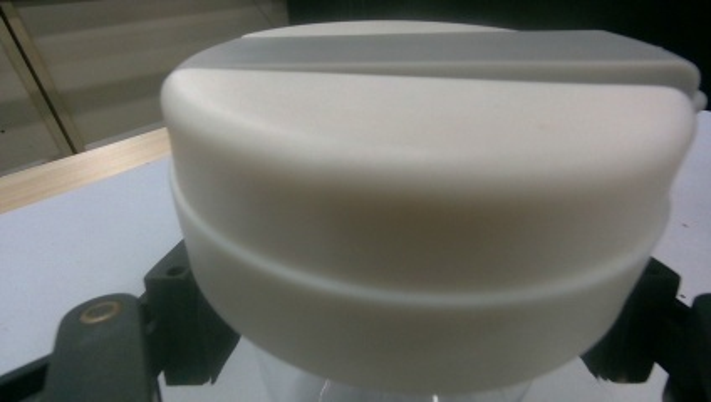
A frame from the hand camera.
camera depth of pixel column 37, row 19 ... 98.4 cm
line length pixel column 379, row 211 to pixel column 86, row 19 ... 138.7 cm
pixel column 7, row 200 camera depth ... 26.1 cm
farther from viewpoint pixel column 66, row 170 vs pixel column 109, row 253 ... pixel column 66, row 170
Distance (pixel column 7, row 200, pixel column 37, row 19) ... 107.0 cm
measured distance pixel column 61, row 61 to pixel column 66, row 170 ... 105.8 cm
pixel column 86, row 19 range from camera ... 105.3 cm
